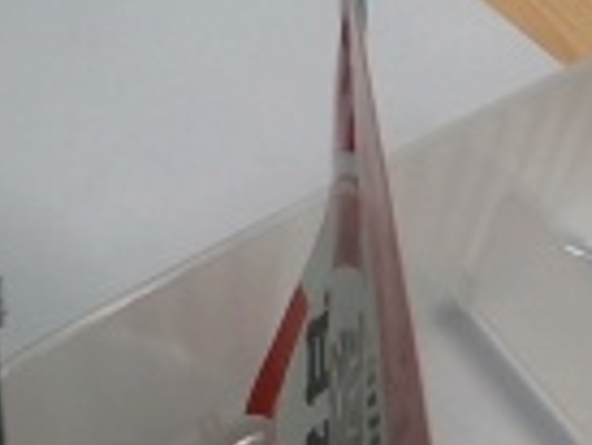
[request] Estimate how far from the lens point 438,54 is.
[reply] 40.0 cm.
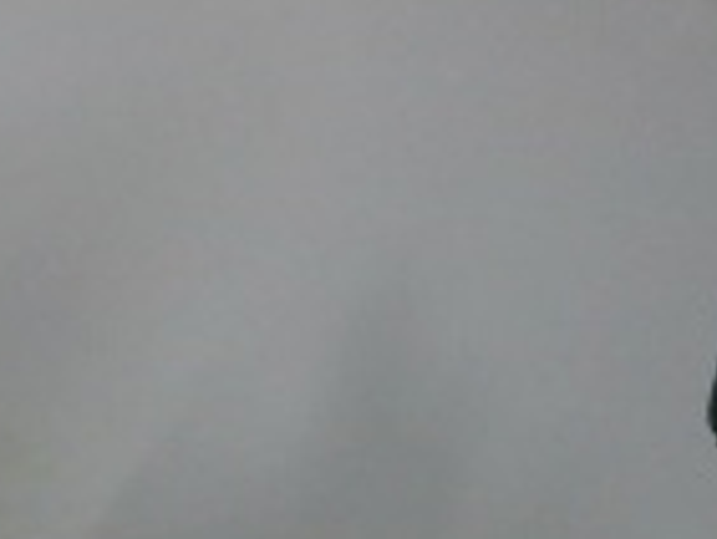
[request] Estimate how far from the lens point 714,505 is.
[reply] 16.5 cm.
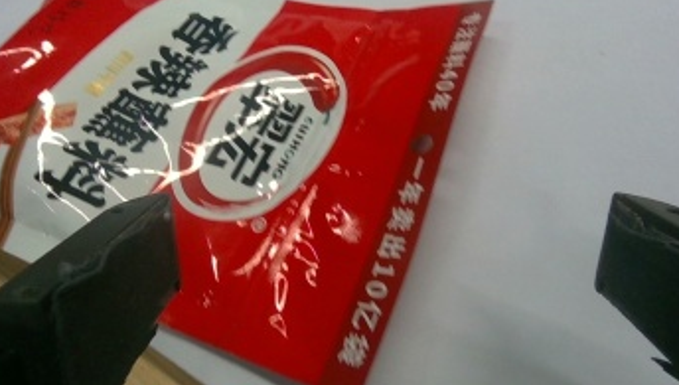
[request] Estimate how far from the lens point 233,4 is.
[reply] 21.8 cm.
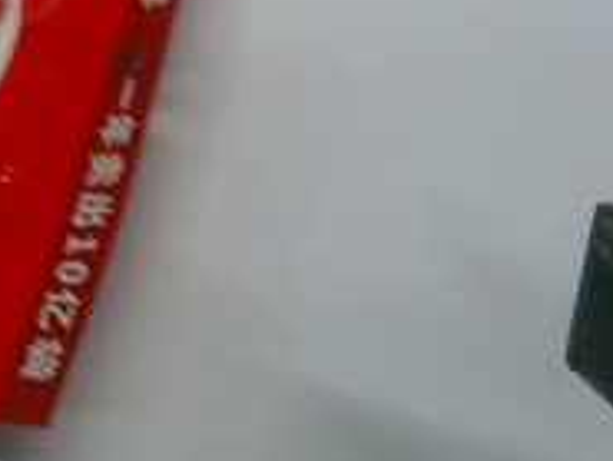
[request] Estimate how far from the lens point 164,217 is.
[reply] 15.9 cm.
